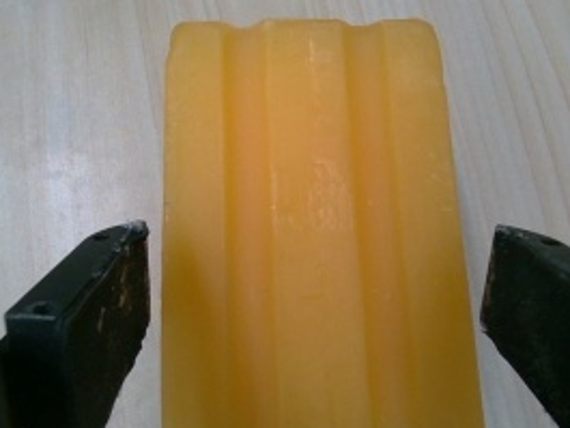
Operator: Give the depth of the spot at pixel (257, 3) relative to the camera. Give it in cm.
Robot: 21.6 centimetres.
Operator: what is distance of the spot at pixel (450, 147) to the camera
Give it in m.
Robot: Its depth is about 0.115 metres.
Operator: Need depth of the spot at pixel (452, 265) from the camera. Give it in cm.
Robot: Its depth is about 11.1 centimetres.
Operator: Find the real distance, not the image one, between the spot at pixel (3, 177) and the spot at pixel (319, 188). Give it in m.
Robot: About 0.154 metres, straight-line.
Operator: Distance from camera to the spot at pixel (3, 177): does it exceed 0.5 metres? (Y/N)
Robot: N
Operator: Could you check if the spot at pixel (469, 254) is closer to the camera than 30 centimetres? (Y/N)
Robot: Y
